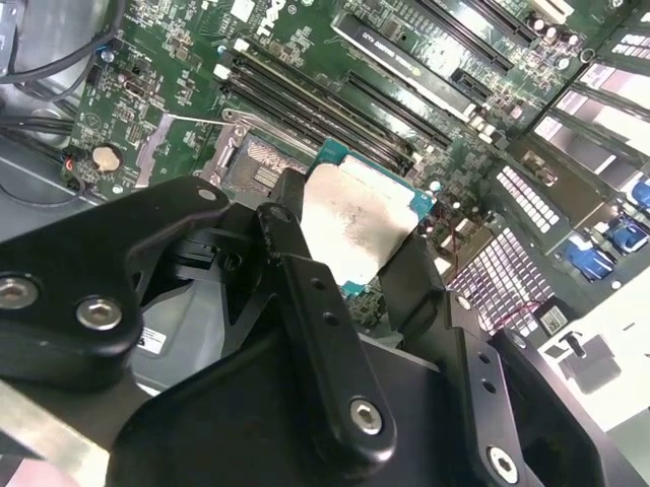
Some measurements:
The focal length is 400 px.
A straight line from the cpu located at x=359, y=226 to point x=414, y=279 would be 2.7 cm long.
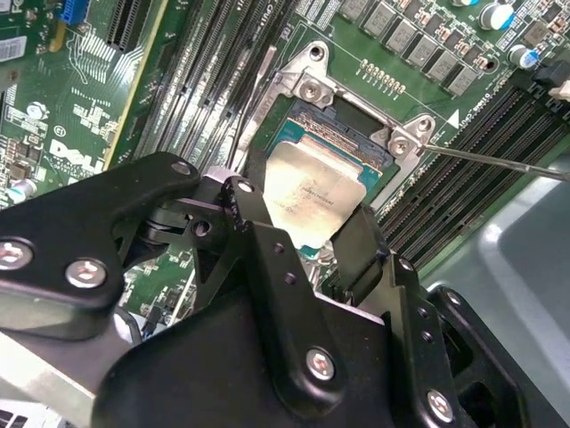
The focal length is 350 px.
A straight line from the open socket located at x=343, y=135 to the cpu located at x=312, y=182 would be 2.9 cm long.
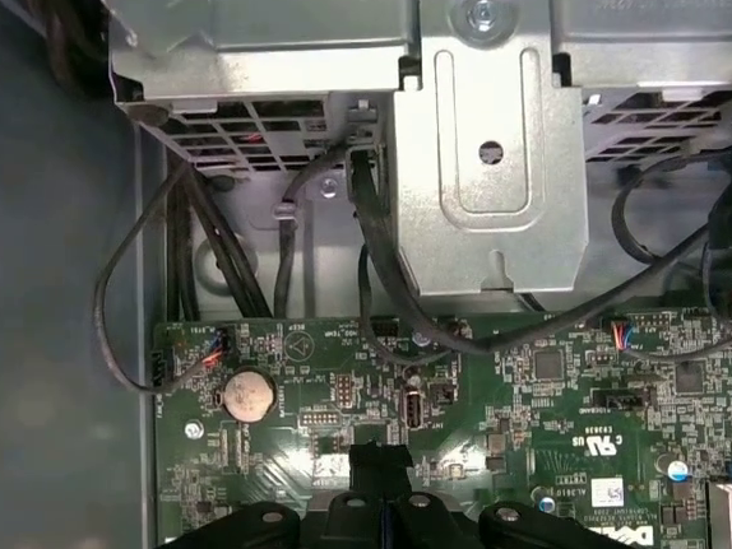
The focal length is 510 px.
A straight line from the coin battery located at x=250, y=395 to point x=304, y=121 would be 11.0 cm long.
